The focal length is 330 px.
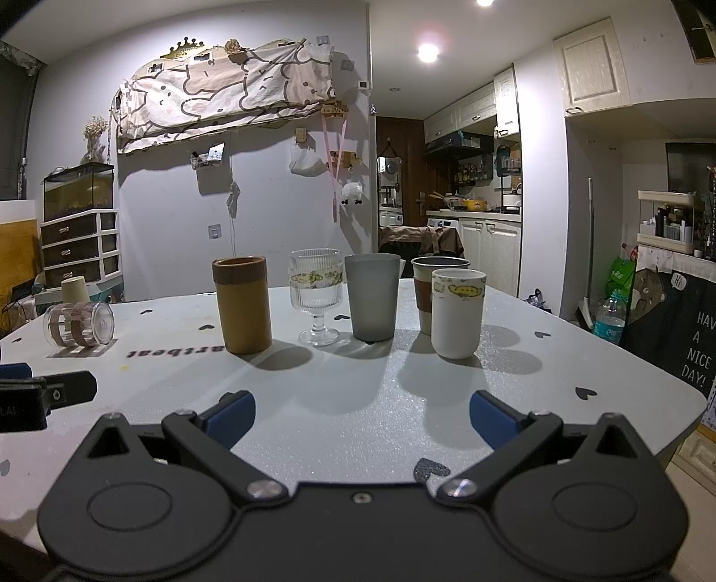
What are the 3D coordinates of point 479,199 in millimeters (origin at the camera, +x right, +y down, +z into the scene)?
(1134, -1111, 3071)

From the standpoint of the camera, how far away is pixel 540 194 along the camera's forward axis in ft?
5.47

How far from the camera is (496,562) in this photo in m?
0.04

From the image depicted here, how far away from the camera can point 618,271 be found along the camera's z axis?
147.9 cm

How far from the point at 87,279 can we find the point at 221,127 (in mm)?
795

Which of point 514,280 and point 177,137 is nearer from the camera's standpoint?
point 177,137

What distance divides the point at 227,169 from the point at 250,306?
103.8cm

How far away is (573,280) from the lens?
1.56 m

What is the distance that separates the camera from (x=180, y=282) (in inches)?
49.37

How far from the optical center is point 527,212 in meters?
1.81

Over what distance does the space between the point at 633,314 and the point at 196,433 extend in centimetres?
171.4

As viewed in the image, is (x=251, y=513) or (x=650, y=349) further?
(x=650, y=349)

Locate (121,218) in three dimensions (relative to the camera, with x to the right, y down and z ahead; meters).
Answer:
(-1.052, -0.399, 1.108)

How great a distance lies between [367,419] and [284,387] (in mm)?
102

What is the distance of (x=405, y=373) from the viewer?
36.3cm

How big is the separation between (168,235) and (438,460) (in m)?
1.37

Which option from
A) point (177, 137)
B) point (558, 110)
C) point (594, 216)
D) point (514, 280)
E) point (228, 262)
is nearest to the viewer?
point (228, 262)

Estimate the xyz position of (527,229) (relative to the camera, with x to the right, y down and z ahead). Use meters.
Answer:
(0.999, -0.500, 1.839)

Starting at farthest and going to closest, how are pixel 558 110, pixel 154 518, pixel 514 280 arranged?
pixel 514 280 → pixel 558 110 → pixel 154 518

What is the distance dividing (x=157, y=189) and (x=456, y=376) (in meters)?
1.36

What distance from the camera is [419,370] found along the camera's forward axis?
1.208 ft

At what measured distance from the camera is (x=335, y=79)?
1.14 meters

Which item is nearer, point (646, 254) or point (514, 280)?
point (646, 254)
